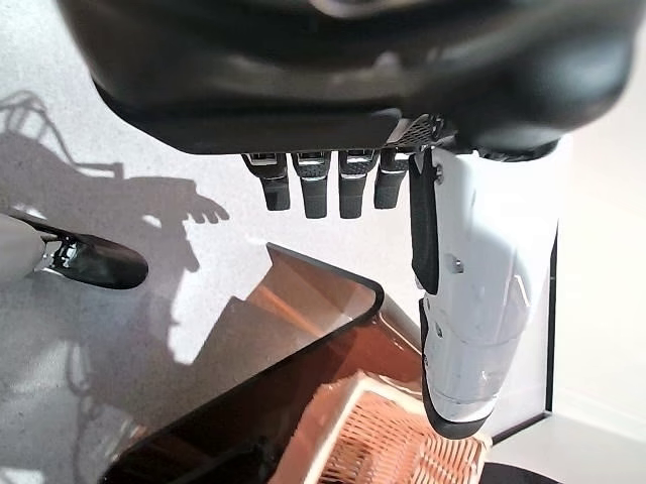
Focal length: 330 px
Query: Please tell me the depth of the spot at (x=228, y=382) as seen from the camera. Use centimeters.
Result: 57.0 centimeters
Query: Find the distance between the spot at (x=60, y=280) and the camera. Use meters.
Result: 0.435 meters
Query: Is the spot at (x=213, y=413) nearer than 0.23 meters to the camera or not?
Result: no
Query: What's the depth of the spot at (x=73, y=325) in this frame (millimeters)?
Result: 443 millimeters
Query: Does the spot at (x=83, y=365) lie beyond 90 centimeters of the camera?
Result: no
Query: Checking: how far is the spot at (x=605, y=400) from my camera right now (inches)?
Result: 50.3 inches
